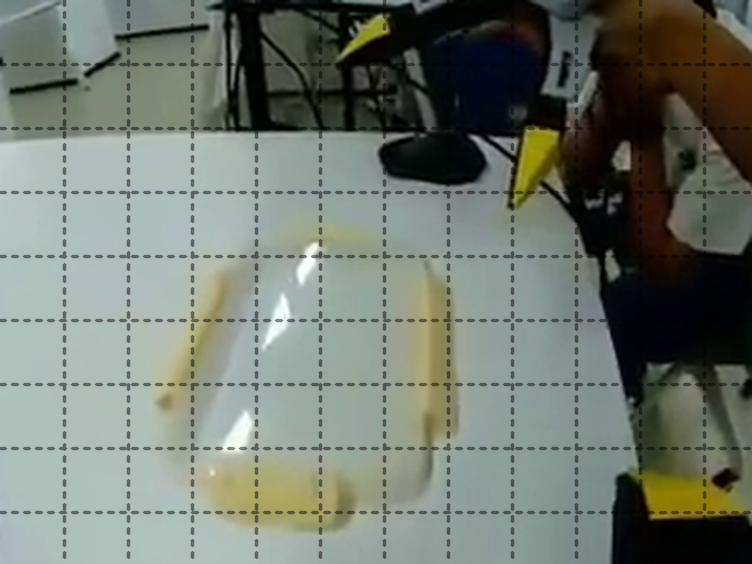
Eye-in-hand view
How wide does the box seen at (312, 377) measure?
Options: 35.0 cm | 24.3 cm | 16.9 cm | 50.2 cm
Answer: 16.9 cm
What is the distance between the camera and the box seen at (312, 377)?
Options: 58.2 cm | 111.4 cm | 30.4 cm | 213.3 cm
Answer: 30.4 cm
